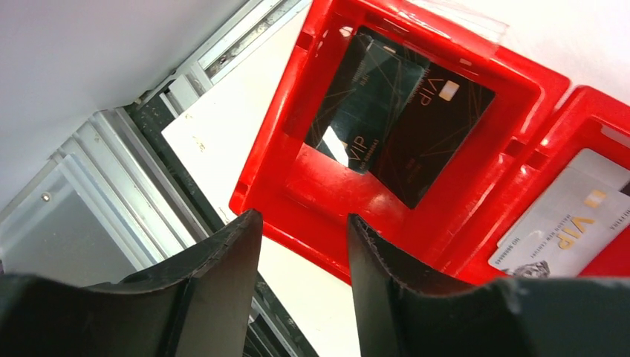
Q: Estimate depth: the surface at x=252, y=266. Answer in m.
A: 0.134 m
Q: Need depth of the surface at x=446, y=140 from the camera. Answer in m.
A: 0.200 m
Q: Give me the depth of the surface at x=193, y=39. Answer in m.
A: 0.272 m
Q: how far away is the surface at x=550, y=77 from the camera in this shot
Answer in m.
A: 0.137 m
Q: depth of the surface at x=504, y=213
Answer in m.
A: 0.153 m
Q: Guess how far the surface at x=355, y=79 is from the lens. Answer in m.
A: 0.227 m
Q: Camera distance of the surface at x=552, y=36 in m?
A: 0.197 m
